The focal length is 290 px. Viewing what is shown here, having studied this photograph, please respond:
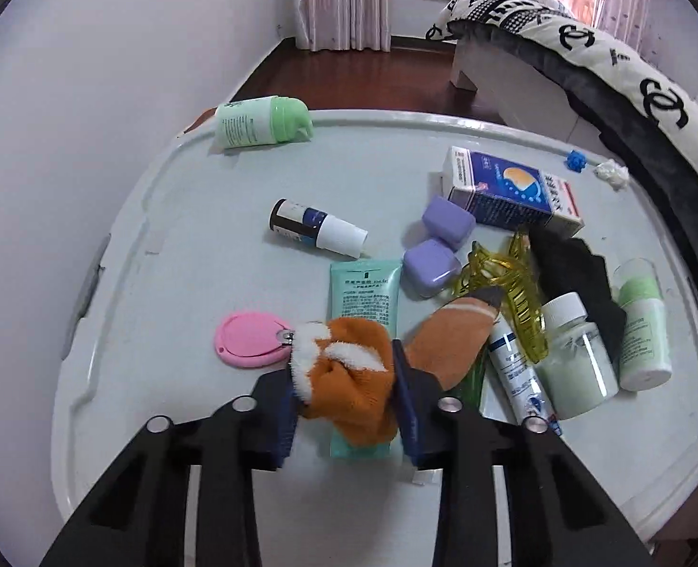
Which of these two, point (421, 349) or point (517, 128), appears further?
point (517, 128)

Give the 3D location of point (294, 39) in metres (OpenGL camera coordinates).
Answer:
(-0.356, 1.577, -1.375)

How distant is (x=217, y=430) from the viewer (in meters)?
0.06

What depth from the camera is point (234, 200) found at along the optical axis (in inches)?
8.48

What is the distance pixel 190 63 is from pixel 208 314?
81.5 cm

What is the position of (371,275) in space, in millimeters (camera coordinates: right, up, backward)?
(14, 5, -177)

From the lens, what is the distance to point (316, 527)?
108mm

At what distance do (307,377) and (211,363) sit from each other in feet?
0.30

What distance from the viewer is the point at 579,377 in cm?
11.3

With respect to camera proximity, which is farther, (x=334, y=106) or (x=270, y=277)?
(x=334, y=106)

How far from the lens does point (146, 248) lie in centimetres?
19.3

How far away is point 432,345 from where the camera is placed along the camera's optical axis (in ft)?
0.43

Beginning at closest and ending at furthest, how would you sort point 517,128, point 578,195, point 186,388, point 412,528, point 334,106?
1. point 412,528
2. point 186,388
3. point 578,195
4. point 517,128
5. point 334,106

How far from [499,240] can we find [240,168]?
0.22m

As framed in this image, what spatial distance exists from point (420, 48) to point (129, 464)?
7.128 feet

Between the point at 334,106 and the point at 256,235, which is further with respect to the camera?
the point at 334,106

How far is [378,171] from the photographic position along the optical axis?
230 millimetres

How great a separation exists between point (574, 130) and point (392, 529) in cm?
75.6

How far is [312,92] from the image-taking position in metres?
1.09

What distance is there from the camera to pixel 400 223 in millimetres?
203

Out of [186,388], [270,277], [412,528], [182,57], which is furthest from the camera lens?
[182,57]

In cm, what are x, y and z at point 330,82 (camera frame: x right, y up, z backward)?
(-8.9, 95.4, -114.7)

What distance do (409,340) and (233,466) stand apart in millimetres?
124
